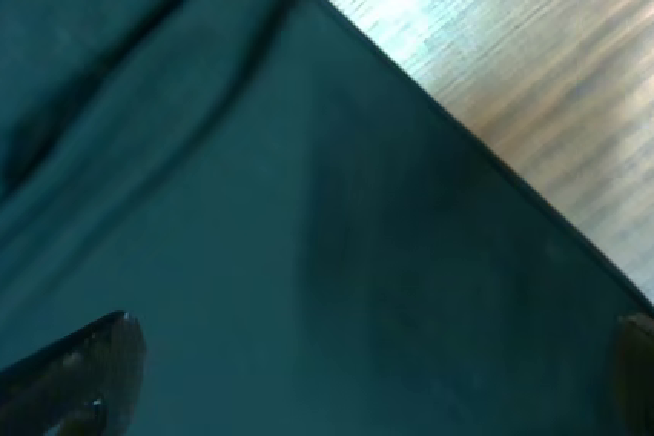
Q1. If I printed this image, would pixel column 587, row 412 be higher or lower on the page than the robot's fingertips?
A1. lower

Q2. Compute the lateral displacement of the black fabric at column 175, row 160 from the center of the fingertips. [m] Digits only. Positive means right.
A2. -0.084

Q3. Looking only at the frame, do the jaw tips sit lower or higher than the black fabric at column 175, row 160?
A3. lower

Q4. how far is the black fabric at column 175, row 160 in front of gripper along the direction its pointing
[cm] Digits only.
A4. 11.7

